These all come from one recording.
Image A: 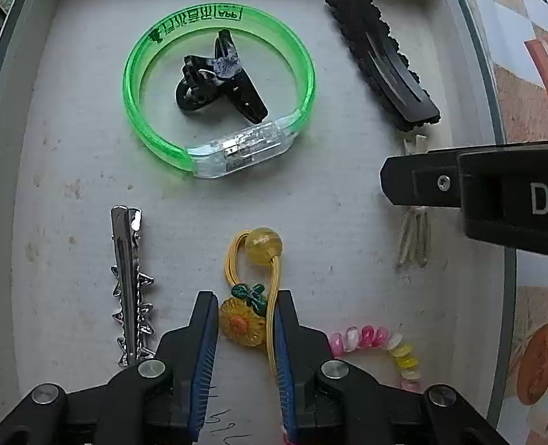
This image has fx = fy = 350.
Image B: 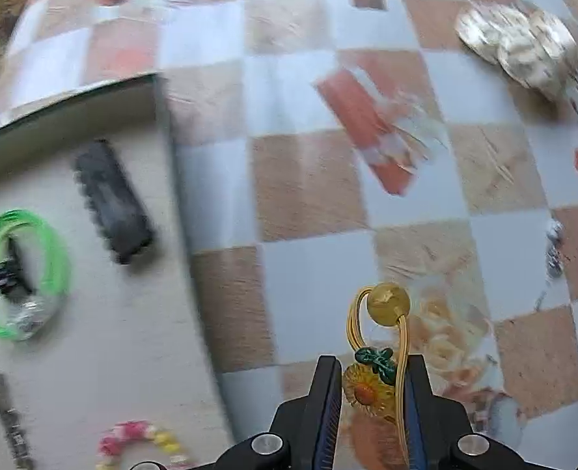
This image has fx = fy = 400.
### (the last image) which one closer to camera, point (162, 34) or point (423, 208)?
point (423, 208)

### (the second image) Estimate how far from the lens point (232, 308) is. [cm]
21.4 centimeters

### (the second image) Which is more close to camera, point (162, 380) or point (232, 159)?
point (162, 380)

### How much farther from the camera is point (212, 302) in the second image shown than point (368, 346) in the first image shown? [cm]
8.1 centimeters

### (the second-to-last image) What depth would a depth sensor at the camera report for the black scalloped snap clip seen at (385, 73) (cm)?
14.4 centimeters

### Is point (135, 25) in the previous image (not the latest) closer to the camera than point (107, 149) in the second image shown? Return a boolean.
true

